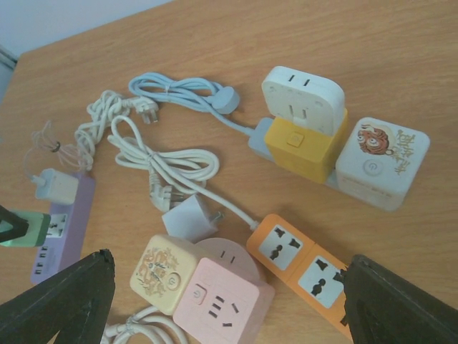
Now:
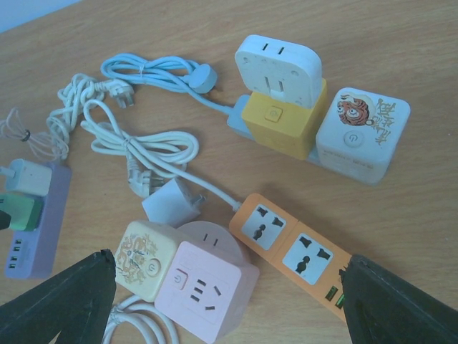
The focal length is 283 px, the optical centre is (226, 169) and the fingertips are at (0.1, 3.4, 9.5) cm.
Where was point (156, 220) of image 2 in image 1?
[175, 234]
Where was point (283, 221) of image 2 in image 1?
[300, 243]
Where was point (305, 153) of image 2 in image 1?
[323, 177]
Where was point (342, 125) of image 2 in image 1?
[362, 153]
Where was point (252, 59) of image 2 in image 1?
[278, 88]
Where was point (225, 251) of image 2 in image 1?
[242, 269]
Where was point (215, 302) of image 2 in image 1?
[233, 319]
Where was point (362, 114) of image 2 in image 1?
[382, 144]
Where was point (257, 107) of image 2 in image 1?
[280, 132]
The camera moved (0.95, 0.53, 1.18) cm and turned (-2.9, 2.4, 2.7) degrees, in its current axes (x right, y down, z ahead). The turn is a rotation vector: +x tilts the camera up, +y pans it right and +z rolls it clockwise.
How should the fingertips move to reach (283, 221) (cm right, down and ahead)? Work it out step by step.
In image 1: (300, 243)
Lens distortion: small
Without the rotation = (300, 243) rotated by (2.9, -2.4, -2.7) degrees = (290, 224)
Parallax in x = 290 − 283 = 7 px, too small to triangulate
Depth by eye ≈ 26.9 cm
Right of the camera = (x − centre x) × depth / focal length = (283 − 226) × 26.9 / 283 = 5.4 cm
Down from the camera = (y − centre y) × depth / focal length = (221 − 169) × 26.9 / 283 = 4.9 cm
Offset = (right, down, depth) − fingertips = (5.4, 4.9, 26.9) − (0.1, 3.4, 9.5) = (5.3, 1.5, 17.4) cm
Would closing now pinch that exact spot? no
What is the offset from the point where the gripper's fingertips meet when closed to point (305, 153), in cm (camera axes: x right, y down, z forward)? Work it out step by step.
In image 1: (323, 177)
Lens distortion: small
Without the rotation = (323, 177) rotated by (2.9, -2.4, -2.7) degrees = (310, 158)
Parallax in x = 310 − 305 = 5 px, too small to triangulate
Depth by eye ≈ 26.8 cm
Right of the camera = (x − centre x) × depth / focal length = (305 − 226) × 26.8 / 283 = 7.5 cm
Down from the camera = (y − centre y) × depth / focal length = (153 − 169) × 26.8 / 283 = -1.5 cm
Offset = (right, down, depth) − fingertips = (7.5, -1.5, 26.8) − (0.1, 3.4, 9.5) = (7.4, -4.9, 17.3) cm
Would closing now pinch that exact spot? no
